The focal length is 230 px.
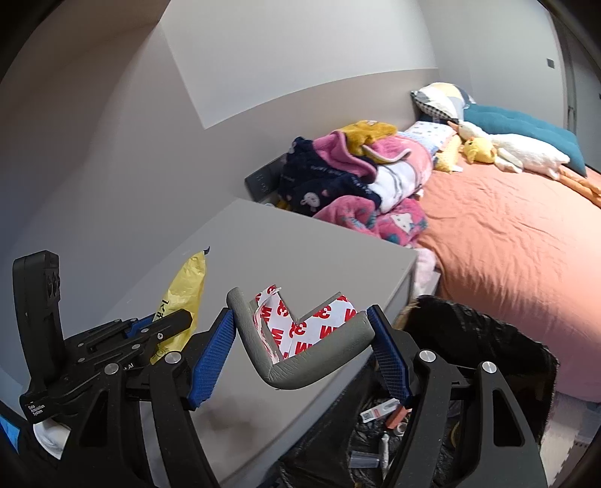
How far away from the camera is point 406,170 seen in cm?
68.9

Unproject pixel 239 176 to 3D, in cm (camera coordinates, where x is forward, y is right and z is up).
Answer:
(60.9, -17.3, 21.3)

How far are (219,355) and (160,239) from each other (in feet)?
1.740

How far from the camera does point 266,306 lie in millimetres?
111

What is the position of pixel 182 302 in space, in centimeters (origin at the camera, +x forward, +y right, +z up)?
(19.0, -11.0, -4.6)

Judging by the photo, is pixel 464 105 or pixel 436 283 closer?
pixel 436 283

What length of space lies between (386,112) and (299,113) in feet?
2.185

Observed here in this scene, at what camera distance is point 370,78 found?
0.853m

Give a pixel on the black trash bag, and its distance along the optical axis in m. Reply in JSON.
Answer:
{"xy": [470, 338], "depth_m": 0.295}

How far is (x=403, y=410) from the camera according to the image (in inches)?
13.80

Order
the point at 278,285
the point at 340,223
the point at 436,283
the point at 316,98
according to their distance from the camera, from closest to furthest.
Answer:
the point at 278,285 → the point at 340,223 → the point at 436,283 → the point at 316,98

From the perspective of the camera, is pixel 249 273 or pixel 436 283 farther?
pixel 436 283

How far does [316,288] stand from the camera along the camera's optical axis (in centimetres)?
31.9

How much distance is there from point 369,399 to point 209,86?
83.2cm

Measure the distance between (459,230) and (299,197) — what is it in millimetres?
551

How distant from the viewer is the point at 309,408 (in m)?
0.214

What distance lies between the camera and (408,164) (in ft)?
2.293

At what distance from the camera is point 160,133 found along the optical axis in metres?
0.411
